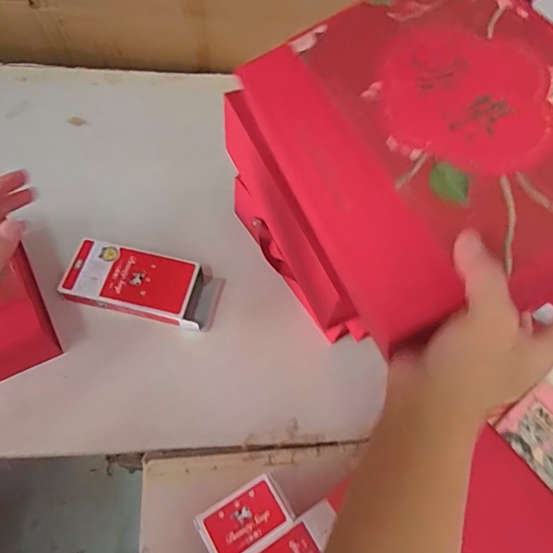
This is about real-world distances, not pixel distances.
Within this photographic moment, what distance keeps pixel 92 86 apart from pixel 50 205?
252 mm

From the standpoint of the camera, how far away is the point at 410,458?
0.22 metres

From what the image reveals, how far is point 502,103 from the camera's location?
303mm

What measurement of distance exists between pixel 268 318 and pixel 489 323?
1.494ft

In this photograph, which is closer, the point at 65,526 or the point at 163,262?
the point at 163,262

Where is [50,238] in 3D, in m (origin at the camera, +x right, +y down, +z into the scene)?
(-0.358, -0.059, 0.729)

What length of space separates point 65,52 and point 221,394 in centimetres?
77.0

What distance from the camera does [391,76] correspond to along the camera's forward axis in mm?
338

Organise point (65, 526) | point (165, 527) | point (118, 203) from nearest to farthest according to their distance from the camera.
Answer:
point (165, 527) < point (118, 203) < point (65, 526)

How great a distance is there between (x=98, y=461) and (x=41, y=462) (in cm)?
14.0

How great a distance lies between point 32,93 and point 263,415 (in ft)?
2.31

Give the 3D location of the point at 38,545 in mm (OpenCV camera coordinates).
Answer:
(-570, 645, 1104)

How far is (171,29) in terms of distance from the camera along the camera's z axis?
839mm

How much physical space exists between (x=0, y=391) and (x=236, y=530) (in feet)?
1.12

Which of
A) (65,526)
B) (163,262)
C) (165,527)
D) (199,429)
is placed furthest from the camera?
(65,526)

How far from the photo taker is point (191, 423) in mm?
588

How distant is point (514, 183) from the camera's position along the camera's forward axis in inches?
11.08

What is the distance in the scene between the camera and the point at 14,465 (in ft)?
3.83

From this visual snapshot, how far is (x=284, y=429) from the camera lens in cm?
59.4

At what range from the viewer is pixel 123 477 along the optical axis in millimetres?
1226

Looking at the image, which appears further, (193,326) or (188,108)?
(188,108)

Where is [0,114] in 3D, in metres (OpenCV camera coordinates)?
(-0.477, -0.280, 0.797)

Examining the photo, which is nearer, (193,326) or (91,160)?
(193,326)
